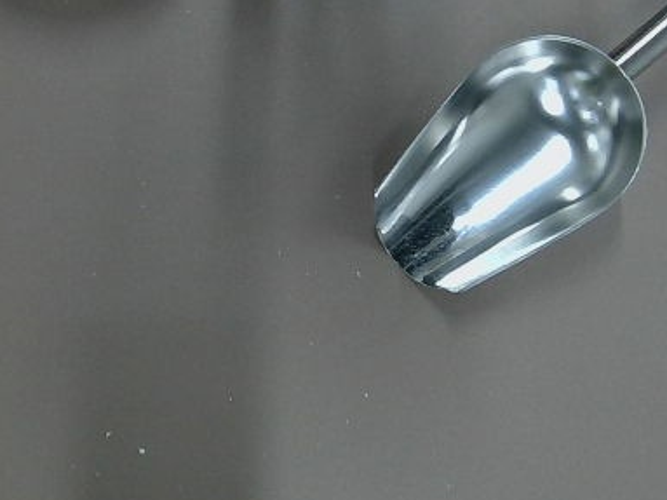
depth reading for the metal scoop located at [521, 166]: 414 mm
distance from camera to the spot at [364, 286]: 432 mm
distance from camera to the spot at [263, 361]: 428 mm
